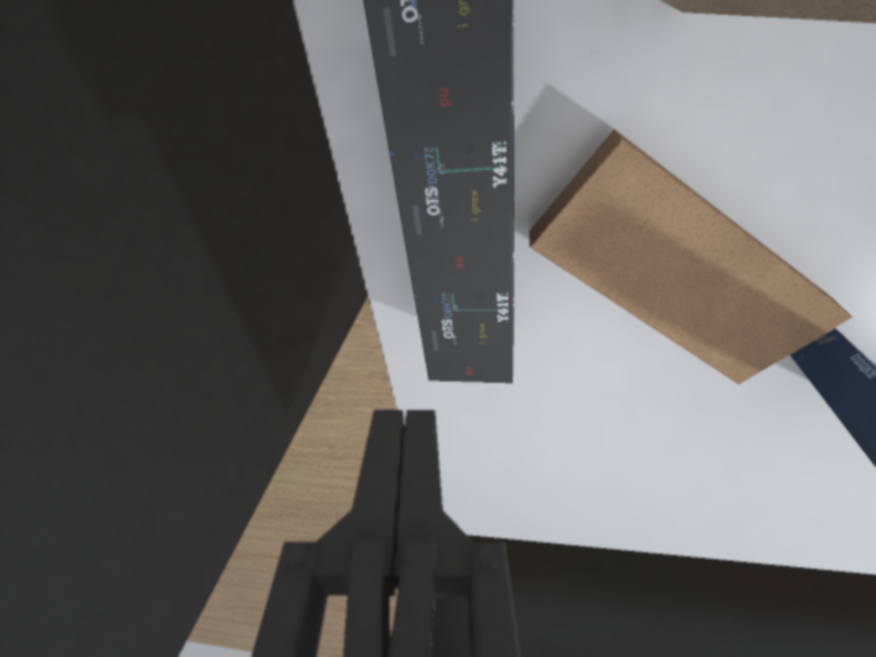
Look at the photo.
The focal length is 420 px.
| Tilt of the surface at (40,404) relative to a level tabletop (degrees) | 90 |
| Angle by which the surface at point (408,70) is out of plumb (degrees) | 90 |
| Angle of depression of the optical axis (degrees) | 51 |
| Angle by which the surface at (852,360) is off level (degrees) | 90 |
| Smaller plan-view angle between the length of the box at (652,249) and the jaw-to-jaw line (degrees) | 31 |
